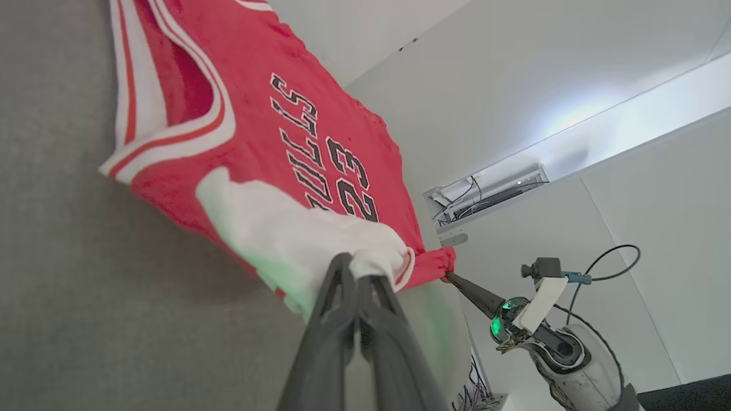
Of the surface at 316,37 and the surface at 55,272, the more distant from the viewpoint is the surface at 316,37.
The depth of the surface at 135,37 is 20 centimeters.
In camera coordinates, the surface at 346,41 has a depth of 70 centimeters.
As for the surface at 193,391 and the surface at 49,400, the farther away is the surface at 193,391.
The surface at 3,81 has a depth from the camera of 14 centimeters.
